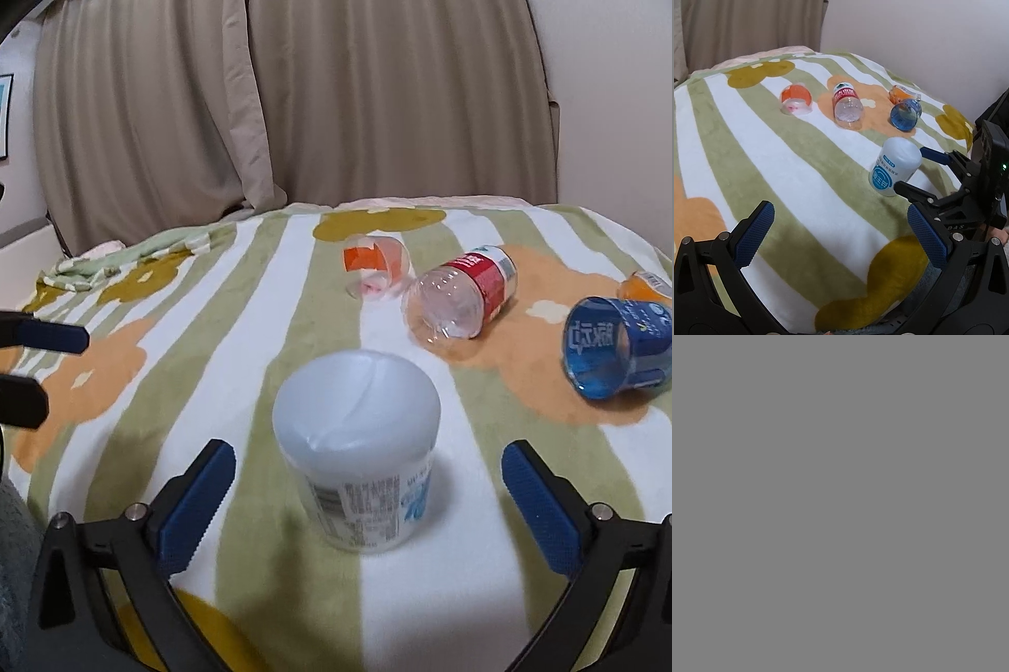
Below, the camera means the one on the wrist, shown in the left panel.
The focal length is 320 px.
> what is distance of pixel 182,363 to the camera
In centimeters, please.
26.3 centimeters
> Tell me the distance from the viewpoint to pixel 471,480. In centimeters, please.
12.9 centimeters
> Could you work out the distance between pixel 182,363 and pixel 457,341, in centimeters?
23.2 centimeters
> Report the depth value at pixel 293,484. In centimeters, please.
14.7 centimeters
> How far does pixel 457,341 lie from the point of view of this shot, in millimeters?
223 millimeters
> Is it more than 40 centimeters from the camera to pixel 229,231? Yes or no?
yes
